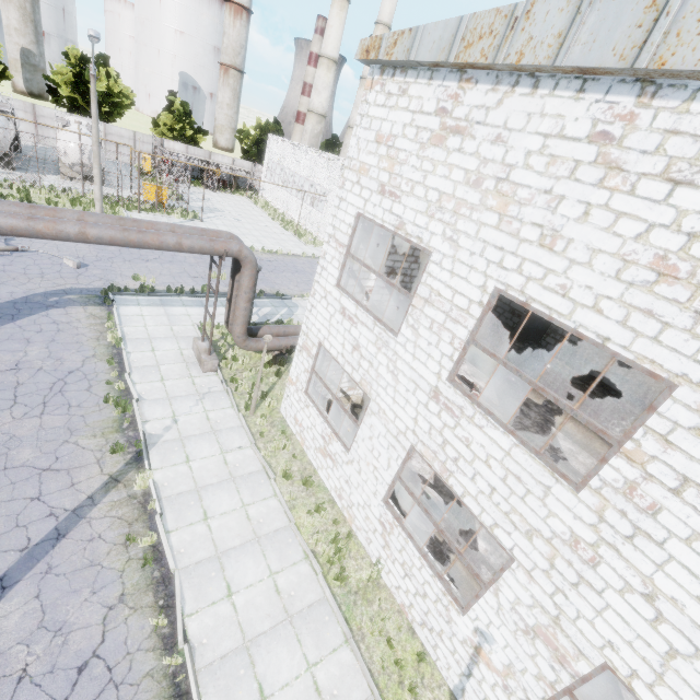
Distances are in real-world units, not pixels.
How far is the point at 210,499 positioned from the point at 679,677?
964 centimetres

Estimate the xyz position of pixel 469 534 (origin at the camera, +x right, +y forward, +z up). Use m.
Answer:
(3.69, 10.78, -5.68)

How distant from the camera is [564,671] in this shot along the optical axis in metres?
5.71

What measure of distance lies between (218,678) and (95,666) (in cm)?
220

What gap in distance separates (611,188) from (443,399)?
442cm

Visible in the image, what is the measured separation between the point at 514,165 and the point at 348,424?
9362 millimetres

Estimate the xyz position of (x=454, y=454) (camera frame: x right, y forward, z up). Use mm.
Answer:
(2139, 7168, -2139)

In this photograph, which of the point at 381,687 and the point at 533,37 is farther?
the point at 381,687

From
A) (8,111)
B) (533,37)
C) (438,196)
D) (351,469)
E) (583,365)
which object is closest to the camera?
(533,37)

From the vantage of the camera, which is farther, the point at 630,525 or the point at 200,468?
the point at 200,468

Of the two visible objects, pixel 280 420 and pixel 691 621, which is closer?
pixel 691 621

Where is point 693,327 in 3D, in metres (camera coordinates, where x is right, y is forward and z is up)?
(4.17, 4.24, 0.27)

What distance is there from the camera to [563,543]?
5.59 m

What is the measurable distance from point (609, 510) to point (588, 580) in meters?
1.23

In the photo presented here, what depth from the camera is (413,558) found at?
829 cm

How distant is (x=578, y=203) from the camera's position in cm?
512

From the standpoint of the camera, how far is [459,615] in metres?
7.33

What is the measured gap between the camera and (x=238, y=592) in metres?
8.02

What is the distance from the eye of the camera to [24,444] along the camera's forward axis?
31.0ft

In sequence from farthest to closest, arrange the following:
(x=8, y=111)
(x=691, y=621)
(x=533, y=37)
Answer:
(x=8, y=111)
(x=533, y=37)
(x=691, y=621)

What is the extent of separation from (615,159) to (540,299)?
205 centimetres

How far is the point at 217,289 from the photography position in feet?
41.9

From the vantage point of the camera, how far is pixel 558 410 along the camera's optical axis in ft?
32.8
